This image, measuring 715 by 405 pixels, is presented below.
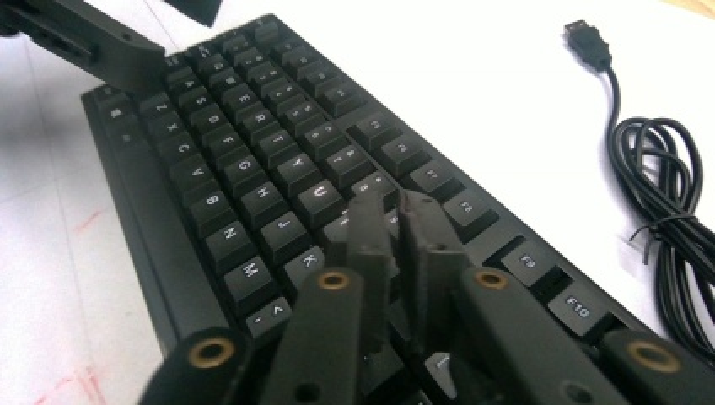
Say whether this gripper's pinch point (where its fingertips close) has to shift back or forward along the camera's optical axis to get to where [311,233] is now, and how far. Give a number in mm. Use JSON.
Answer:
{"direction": "forward", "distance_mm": 27}

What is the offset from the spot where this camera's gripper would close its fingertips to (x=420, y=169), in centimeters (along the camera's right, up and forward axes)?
(1.7, 2.0, 3.5)

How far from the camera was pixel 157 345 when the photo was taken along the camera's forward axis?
0.443 ft

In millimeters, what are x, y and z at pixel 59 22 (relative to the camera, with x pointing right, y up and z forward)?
(-126, 76, 154)

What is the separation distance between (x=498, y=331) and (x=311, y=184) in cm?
10.7

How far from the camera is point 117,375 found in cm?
12.9

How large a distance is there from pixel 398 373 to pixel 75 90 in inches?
10.35

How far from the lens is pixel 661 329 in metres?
0.127

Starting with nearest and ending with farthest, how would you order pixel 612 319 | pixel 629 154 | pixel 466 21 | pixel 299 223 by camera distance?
pixel 612 319
pixel 299 223
pixel 629 154
pixel 466 21

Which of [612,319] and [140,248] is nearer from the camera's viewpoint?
[612,319]

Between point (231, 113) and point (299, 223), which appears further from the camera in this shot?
point (231, 113)

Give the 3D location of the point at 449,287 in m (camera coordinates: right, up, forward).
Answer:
(0.019, -0.017, 0.074)

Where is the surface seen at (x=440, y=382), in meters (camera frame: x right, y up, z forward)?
(0.023, -0.050, 0.102)

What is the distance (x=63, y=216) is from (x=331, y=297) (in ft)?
0.572

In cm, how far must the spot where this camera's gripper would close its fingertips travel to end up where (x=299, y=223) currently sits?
4.0

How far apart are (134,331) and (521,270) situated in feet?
0.467

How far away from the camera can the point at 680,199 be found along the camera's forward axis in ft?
0.488

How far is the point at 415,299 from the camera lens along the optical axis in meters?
0.078

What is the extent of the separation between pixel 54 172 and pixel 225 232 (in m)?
0.124

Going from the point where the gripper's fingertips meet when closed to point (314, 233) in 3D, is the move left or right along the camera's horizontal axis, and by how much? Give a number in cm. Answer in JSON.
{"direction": "left", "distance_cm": 2.5}

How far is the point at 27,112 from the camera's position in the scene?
0.735ft

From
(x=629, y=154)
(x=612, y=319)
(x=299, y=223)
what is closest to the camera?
(x=612, y=319)

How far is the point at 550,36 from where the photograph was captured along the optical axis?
23.7cm

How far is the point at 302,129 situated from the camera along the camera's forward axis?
0.170 meters

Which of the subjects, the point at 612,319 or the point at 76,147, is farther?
the point at 76,147

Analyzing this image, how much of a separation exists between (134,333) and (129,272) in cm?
2.8

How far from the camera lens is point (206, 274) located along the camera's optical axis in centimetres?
13.2
